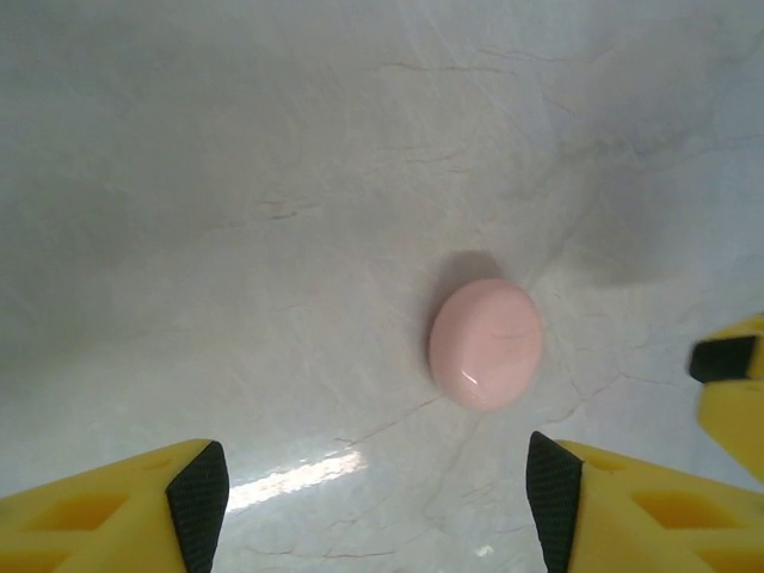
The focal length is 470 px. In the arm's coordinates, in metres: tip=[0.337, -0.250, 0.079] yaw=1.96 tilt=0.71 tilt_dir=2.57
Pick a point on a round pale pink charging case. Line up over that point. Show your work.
Round pale pink charging case: pixel (486, 334)
Spot straight below the gripper: (263, 394)
Error right in the picture ~ 0.073 m
Error up in the picture ~ 0.013 m
Picture right, in the arm's axes = (cos(yaw), sin(yaw)) = (cos(1.96), sin(1.96)) = (-0.379, 0.925)
Picture up, in the arm's axes = (-sin(yaw), cos(yaw)) = (-0.925, -0.379)
Move = error right * picture right + error up * picture up = 0.073 * (-0.379, 0.925) + 0.013 * (-0.925, -0.379) = (-0.040, 0.063) m
New position = tip + move = (0.337, -0.250) + (-0.040, 0.063) = (0.297, -0.187) m
Distance to move = sqrt((-0.040)**2 + 0.063**2) = 0.075 m
Already lined up (within 0.02 m)? 0.075 >= 0.02, so no
